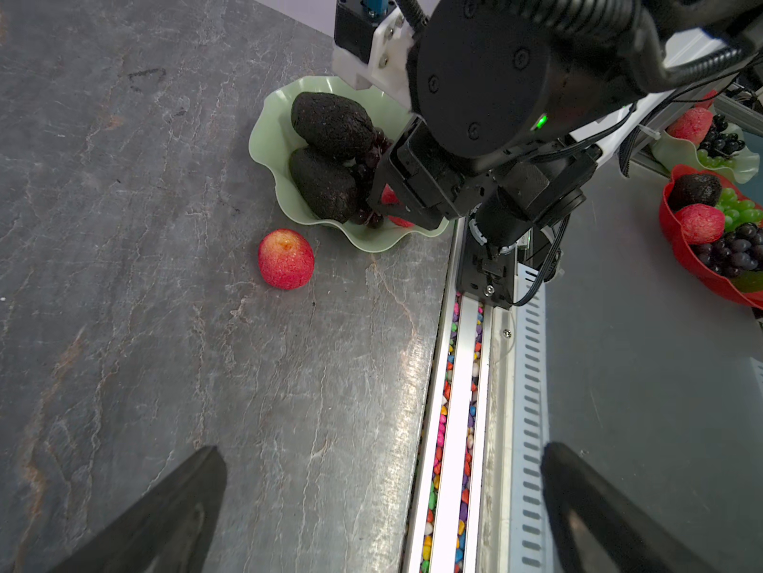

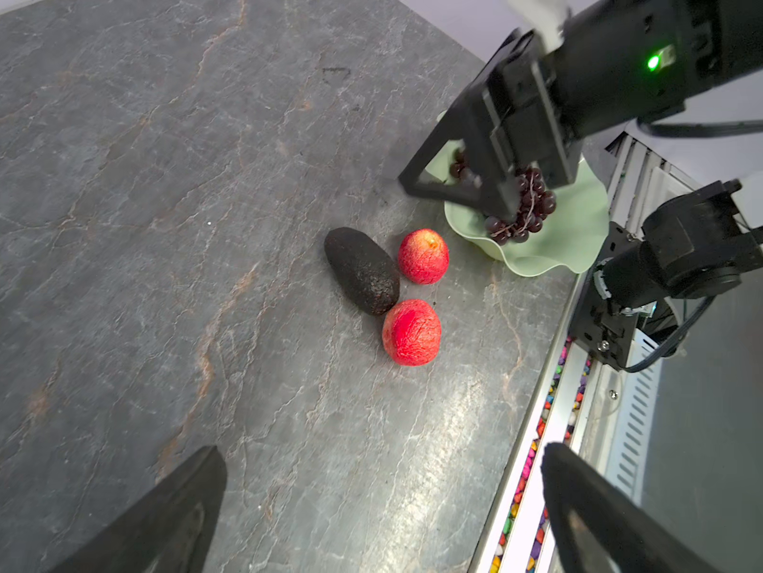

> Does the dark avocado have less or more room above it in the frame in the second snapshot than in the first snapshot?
More
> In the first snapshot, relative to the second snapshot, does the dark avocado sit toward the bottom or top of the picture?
Top
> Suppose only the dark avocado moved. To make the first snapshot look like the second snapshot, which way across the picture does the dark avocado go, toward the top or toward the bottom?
Toward the bottom
